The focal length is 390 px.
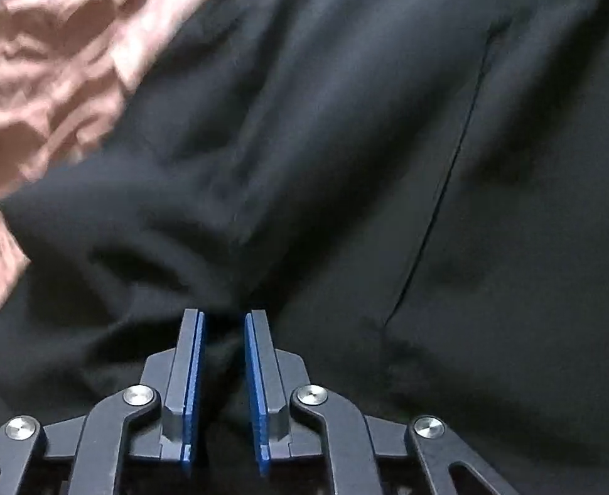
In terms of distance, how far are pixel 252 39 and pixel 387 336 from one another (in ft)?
0.45

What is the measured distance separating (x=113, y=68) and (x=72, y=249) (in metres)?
0.28

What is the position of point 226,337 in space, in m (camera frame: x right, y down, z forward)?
(-0.026, 0.031, 0.130)

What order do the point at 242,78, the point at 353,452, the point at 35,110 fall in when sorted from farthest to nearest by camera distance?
the point at 35,110, the point at 242,78, the point at 353,452

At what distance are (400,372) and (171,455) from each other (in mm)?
79

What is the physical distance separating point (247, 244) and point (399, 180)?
0.188 ft

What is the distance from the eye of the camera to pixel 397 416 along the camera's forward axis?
122mm

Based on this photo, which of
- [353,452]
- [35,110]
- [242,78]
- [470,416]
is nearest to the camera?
[353,452]

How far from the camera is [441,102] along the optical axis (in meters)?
0.12

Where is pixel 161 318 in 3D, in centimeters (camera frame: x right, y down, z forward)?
(-4.7, 2.4, 12.5)

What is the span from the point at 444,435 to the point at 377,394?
0.175ft

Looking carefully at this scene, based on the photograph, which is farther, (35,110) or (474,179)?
(35,110)

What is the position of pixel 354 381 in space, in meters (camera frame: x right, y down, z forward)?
(0.018, 0.045, 0.128)

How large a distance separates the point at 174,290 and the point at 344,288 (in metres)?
0.06

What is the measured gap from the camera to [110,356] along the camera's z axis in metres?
0.13

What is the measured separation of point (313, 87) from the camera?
0.14 metres

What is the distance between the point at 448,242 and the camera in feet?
0.40

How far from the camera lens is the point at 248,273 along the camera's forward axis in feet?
0.45

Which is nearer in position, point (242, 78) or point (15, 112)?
point (242, 78)

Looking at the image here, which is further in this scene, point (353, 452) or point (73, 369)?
point (73, 369)

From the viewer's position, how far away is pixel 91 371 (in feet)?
0.41

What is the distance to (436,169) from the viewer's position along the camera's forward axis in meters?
0.12

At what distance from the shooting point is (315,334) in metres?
0.13
